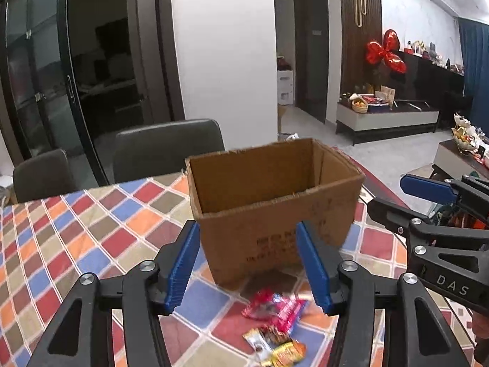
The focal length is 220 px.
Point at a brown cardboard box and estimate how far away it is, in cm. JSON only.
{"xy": [249, 197], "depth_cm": 40.5}
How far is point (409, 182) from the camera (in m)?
0.142
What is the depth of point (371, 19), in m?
1.751
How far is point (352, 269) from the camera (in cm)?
6.9
